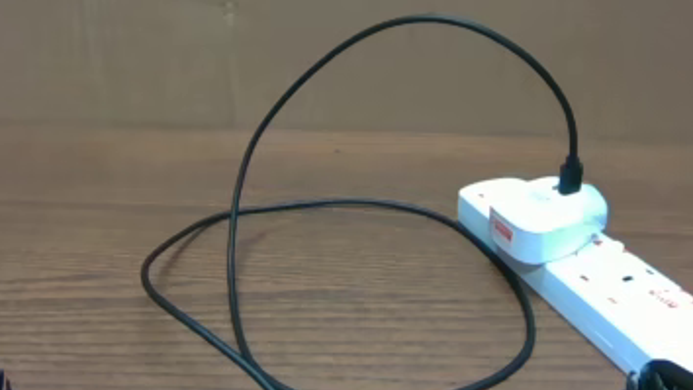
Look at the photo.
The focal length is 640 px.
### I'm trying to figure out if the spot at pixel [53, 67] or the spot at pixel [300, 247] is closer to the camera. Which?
The spot at pixel [300, 247]

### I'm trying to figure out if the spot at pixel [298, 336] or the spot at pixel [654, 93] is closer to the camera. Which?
The spot at pixel [298, 336]

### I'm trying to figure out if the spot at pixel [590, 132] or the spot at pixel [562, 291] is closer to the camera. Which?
The spot at pixel [562, 291]

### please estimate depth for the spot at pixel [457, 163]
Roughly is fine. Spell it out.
Fifty-seven centimetres

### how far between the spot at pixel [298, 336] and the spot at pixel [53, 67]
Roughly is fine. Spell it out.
Forty-four centimetres

